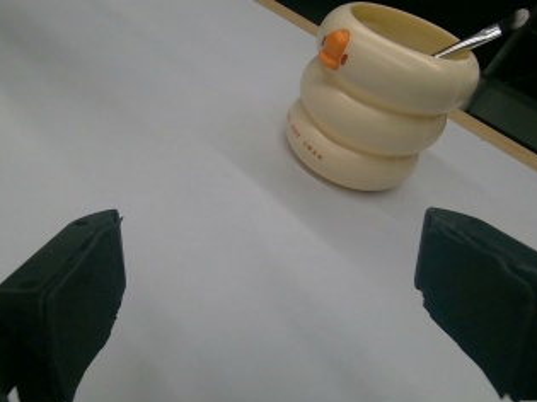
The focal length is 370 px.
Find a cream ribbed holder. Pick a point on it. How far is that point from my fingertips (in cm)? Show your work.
Where the fingertips would meet: at (267, 225), depth ≈ 11.2 cm
Cream ribbed holder: at (382, 91), depth ≈ 20.9 cm
Forward = object depth - fingertip depth = 20.9 - 11.2 = 9.7 cm
Right of the fingertips ≈ 7.3 cm
Down from the fingertips ≈ -7.1 cm
Straight-line distance = √(forward² + right² + down²) = √(9.7² + 7.3² + (-7.1)²) = 14.1 cm
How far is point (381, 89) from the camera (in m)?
0.209
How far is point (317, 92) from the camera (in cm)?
23.8
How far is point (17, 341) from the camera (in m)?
0.062
